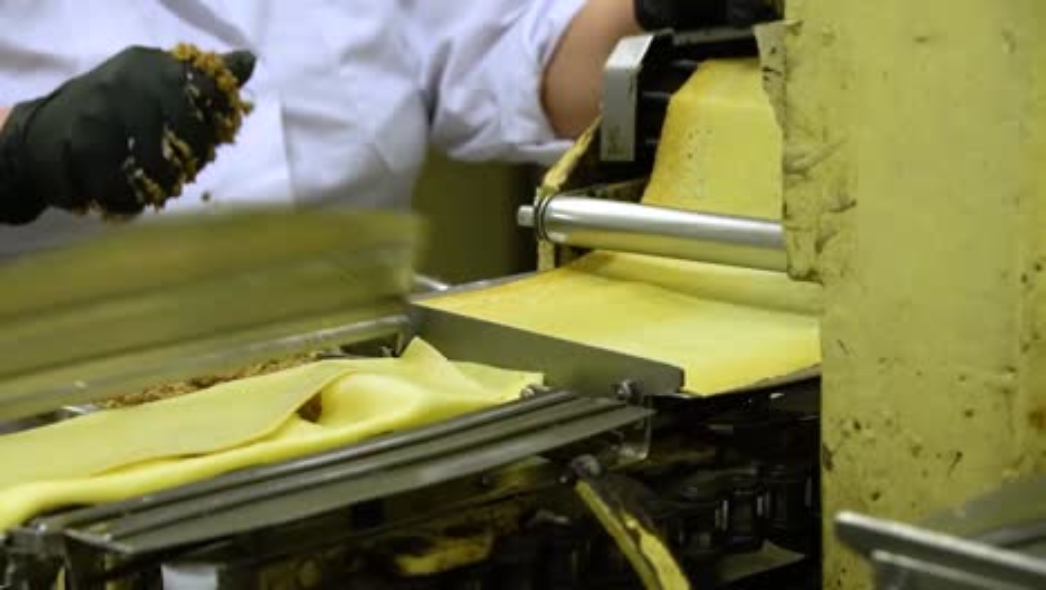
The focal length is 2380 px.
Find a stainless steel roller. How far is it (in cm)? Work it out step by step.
Position in the image: (655, 231)
Opposite edges: (517, 215), (783, 246)
Span in pixels = √((783 - 517)² + (246 - 215)²) = 268 px
True span ≈ 20.0 cm
Depth = focal length × true span / span in pixels = 2380 × 20.0 / 268 = 177.6 cm
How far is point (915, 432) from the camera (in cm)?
149.0
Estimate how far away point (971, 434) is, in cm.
146.5
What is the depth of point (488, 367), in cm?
170.1
